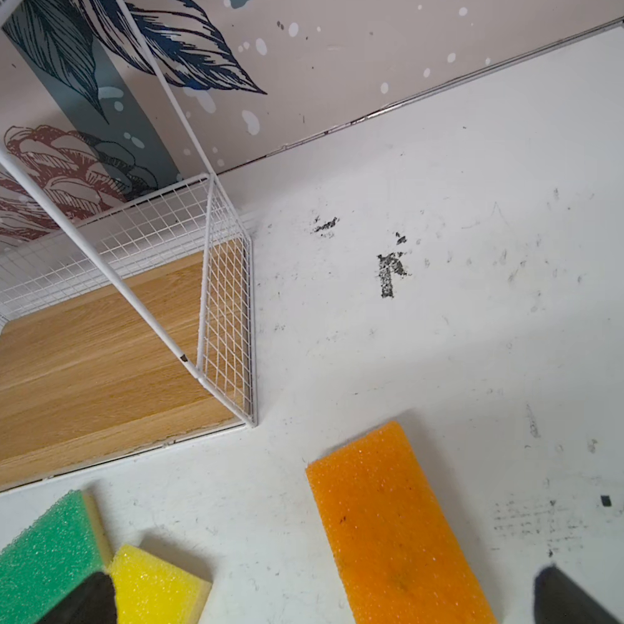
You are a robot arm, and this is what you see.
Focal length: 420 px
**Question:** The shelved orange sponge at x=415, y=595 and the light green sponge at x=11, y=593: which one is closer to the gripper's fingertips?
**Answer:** the shelved orange sponge

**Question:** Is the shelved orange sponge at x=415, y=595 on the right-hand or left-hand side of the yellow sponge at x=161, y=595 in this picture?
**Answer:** right

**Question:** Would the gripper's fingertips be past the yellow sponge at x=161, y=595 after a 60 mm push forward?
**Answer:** no

